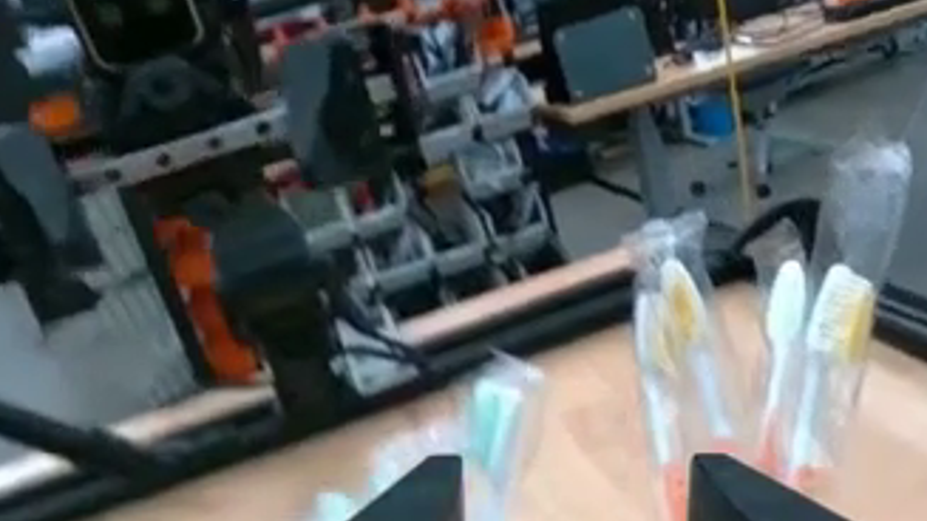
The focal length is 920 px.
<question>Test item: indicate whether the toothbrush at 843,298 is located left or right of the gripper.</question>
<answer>Right for the toothbrush at 843,298.</answer>
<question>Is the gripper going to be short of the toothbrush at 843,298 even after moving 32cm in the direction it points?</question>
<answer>No.</answer>
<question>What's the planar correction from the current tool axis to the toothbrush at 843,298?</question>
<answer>The gripper should go 10.2cm right and 3.7cm down.</answer>
